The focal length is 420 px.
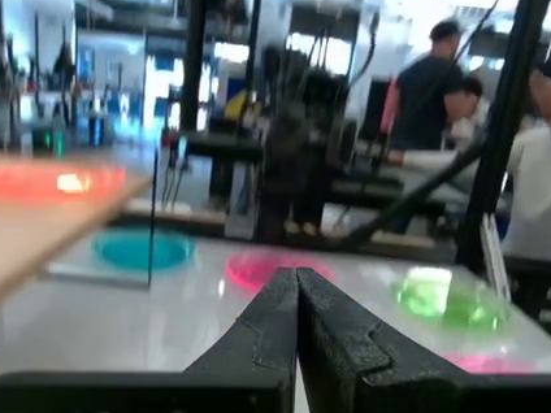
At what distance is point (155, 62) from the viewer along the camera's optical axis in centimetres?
427.3

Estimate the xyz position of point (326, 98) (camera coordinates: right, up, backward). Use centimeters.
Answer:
(6.5, 13.8, -54.5)

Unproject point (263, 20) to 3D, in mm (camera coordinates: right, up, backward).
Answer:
(-33, 473, -1079)

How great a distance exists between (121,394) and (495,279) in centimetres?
74.7

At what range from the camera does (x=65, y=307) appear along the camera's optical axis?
47.3 cm

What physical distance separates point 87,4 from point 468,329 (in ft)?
15.581

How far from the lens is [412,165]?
156.3 centimetres

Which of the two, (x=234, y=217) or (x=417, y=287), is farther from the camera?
(x=234, y=217)

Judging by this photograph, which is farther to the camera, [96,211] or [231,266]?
[231,266]

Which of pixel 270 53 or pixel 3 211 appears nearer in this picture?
pixel 3 211

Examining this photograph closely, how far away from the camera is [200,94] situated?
116.1 centimetres

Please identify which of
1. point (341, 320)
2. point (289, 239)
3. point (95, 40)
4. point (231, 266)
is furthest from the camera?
point (95, 40)

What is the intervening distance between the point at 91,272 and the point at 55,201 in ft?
0.772

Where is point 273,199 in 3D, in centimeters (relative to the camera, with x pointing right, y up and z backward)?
(-0.4, 1.2, -75.8)

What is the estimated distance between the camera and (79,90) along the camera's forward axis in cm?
424.4

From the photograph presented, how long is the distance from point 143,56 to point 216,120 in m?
3.531

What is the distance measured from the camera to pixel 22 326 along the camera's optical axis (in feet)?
1.396

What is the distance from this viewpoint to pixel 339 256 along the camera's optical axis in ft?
2.481

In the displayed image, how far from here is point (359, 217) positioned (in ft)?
3.567

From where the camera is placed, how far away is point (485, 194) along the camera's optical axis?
2.382 feet

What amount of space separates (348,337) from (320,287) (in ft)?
0.076

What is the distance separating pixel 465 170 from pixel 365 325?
30.07 inches

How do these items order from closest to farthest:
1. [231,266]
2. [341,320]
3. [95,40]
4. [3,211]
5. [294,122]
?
[341,320] → [3,211] → [294,122] → [231,266] → [95,40]
